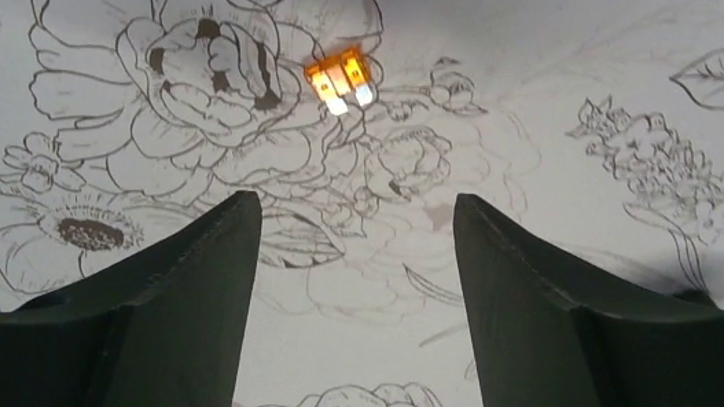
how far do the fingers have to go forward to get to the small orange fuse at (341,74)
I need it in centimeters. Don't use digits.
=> Four centimetres
